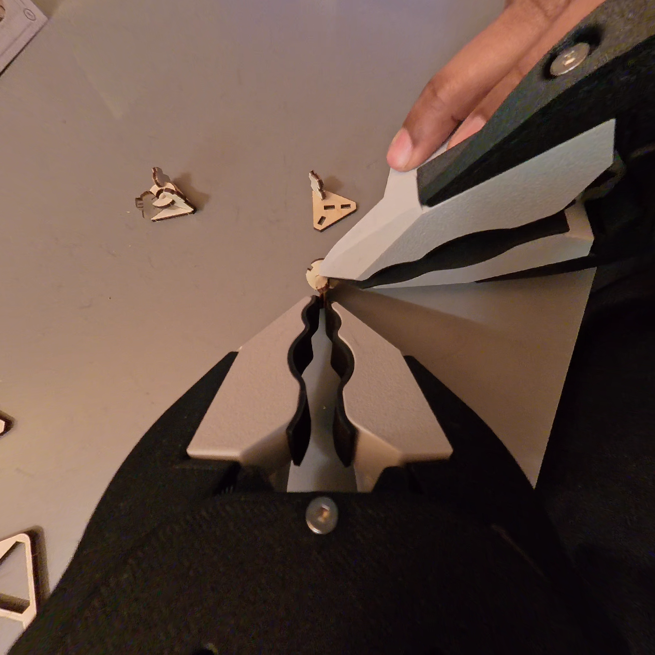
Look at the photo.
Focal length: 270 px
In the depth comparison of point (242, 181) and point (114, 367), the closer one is point (114, 367).
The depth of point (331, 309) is 0.123 metres.
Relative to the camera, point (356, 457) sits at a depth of 0.073 metres.
